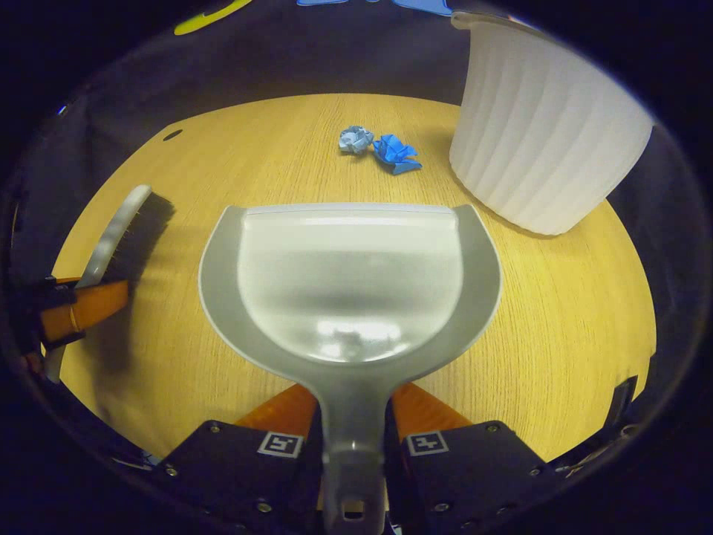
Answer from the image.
depth at point (326, 335) (cm): 14.7
estimated depth of point (399, 294) (cm): 15.8
depth of point (297, 184) (cm): 22.4
camera-to-point (339, 195) distance (cm): 21.7
